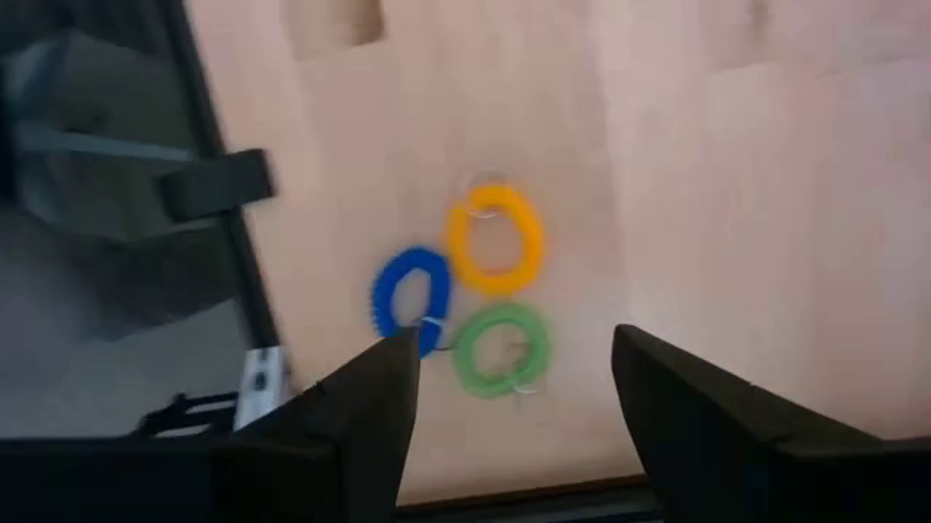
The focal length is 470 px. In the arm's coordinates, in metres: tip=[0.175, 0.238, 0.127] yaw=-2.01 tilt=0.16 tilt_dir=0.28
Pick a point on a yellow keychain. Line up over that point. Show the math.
Yellow keychain: at (496, 284)
Spot straight below the gripper: (516, 242)
Gap right in the image ~ -0.009 m
Gap up in the image ~ -0.021 m
Image right, in the arm's axes = (cos(yaw), sin(yaw)) = (cos(-2.01), sin(-2.01)) = (-0.425, -0.905)
Image up, in the arm's axes = (-sin(yaw), cos(yaw)) = (0.905, -0.425)
Move = gap right * image right + gap up * image up = -0.009 * (-0.425, -0.905) + (-0.021) * (0.905, -0.425) = (-0.015, 0.017) m
Target = tip + move = (0.175, 0.238) + (-0.015, 0.017) = (0.160, 0.255) m
Length of the move = sqrt((-0.015)**2 + 0.017**2) = 0.023 m
Lined up before the move (within 0.02 m)? 0.023 >= 0.02, so no
